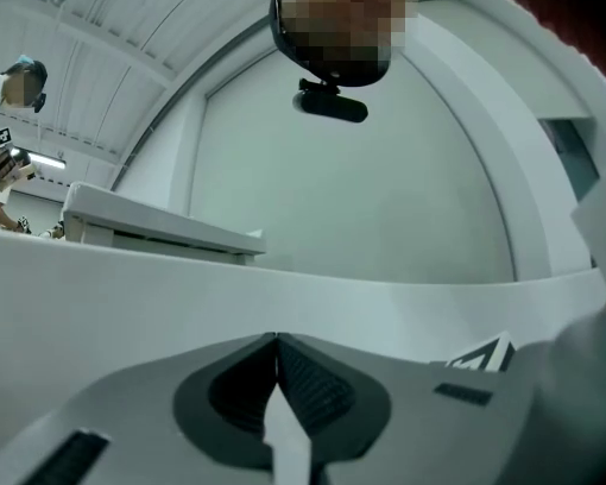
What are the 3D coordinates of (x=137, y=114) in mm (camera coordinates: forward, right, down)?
(1503, -2166, -1771)

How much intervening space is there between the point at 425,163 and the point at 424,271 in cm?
39.5

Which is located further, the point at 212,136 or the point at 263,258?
the point at 212,136

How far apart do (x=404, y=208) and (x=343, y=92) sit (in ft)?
2.386

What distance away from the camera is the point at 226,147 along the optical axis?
42.27 inches

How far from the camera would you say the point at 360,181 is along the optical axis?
66.9cm

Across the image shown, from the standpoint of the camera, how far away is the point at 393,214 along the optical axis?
23.53 inches

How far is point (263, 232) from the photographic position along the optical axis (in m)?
0.561

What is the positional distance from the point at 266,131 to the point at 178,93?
5.731 ft

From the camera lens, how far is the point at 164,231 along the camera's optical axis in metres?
0.267

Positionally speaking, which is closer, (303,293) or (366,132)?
(303,293)

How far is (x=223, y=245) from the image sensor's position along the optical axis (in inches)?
16.03

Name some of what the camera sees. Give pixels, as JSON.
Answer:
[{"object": "tub wall", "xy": [77, 310]}]

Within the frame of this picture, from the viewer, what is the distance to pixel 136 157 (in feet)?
6.373

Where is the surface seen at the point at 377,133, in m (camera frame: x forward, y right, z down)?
(0.684, 0.325, -0.461)

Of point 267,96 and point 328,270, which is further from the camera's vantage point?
point 267,96

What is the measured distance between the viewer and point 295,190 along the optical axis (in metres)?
0.774

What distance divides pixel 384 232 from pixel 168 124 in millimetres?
2315
